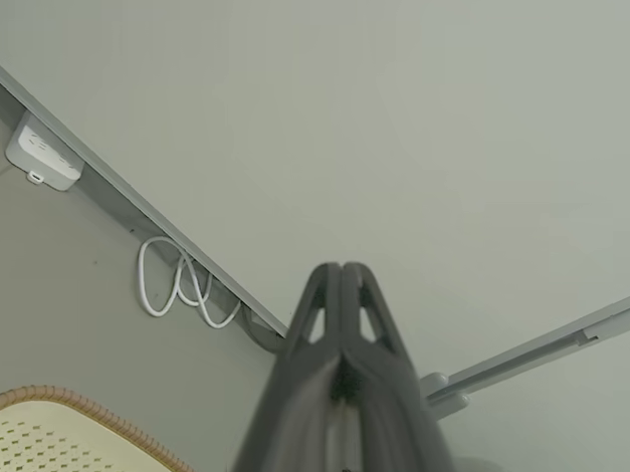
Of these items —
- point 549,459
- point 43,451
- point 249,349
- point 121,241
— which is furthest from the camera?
point 549,459

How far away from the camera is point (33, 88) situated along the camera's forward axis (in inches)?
26.13

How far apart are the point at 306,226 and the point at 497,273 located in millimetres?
308

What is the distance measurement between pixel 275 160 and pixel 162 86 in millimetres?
170

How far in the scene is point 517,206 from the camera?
0.686m

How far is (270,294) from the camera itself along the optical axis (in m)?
0.818

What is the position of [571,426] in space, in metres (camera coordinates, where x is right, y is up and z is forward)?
(0.516, -0.385, 0.943)

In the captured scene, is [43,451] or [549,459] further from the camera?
[549,459]

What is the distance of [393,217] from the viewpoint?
0.715 meters

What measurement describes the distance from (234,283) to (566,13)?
23.59 inches

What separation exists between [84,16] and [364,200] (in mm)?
417

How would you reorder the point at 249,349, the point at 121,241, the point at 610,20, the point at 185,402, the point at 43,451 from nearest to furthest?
1. the point at 43,451
2. the point at 610,20
3. the point at 185,402
4. the point at 121,241
5. the point at 249,349

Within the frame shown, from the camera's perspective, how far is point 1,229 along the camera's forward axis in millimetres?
628

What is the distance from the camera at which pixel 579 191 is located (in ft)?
2.178

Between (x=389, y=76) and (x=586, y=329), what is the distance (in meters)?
0.558

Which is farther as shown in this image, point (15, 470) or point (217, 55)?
point (217, 55)

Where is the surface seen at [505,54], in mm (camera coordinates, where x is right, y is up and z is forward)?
(230, 220, 578)

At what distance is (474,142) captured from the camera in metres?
0.641

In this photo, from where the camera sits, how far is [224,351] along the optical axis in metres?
0.827

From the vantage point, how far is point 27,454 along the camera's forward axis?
1.487ft

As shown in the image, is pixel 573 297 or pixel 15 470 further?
pixel 573 297

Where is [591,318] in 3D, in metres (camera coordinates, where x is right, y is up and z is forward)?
(0.462, -0.139, 0.785)

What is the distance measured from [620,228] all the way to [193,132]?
0.625m
